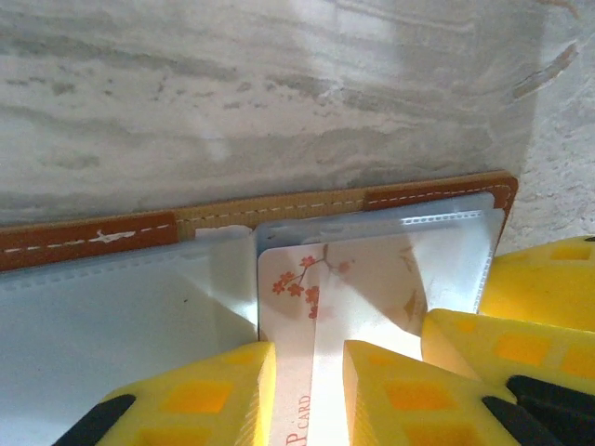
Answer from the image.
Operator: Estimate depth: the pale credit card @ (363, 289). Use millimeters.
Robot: 91
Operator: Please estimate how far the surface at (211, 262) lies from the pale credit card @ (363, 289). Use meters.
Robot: 0.039
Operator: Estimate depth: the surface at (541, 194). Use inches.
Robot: 4.9
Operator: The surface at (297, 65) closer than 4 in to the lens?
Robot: Yes
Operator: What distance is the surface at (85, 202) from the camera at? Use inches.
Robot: 2.6
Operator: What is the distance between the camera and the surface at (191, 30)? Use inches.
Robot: 2.5
